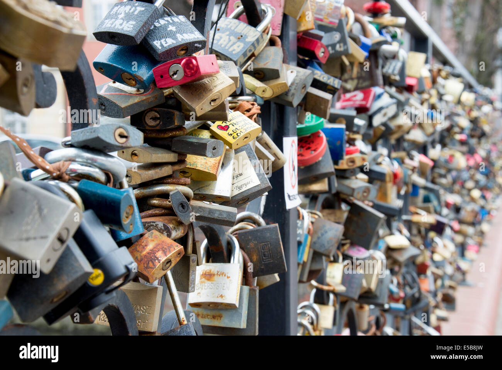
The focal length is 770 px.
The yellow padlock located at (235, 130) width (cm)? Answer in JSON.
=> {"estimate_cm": 4.4}
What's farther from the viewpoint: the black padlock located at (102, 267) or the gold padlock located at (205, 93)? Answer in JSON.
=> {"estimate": "gold padlock"}
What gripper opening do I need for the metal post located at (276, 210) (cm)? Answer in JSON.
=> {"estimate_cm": 3.5}
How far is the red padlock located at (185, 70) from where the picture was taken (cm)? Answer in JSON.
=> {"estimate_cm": 57.6}
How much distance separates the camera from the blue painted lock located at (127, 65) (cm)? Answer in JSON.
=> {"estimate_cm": 56.9}
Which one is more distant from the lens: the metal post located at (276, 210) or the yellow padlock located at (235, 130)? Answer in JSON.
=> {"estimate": "metal post"}
